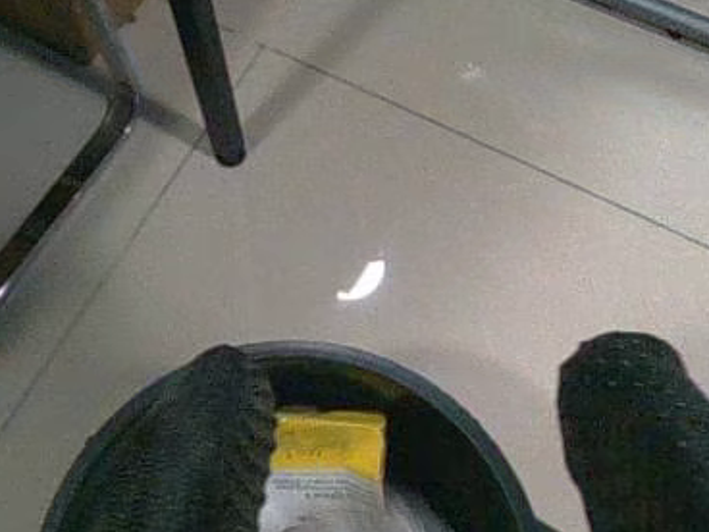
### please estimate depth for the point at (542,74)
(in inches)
32.9 in

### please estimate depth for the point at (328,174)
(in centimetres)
77.1 cm

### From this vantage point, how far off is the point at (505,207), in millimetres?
769 mm

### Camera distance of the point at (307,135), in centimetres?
78.7 cm

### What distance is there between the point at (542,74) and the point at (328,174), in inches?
10.1 in

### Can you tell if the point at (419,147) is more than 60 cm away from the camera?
yes

